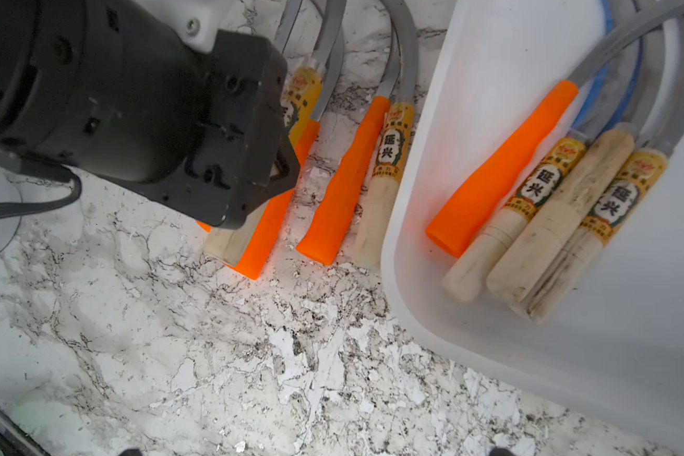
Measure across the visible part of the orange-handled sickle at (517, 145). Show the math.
Real size ~ 15.0 cm
Edges: (440, 246), (568, 81)
Apparent size = sqrt((568 - 440)**2 + (246 - 81)**2) = 209 px
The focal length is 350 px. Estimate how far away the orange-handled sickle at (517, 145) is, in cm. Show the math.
Depth = focal length * real size / apparent size = 350 * 15.0 / 209 = 25.1 cm
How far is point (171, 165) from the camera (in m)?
0.134
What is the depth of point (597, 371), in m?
0.226
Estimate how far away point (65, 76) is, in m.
0.091
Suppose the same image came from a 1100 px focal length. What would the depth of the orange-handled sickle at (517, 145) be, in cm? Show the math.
Depth = focal length * real size / apparent size = 1100 * 15.0 / 209 = 78.9 cm
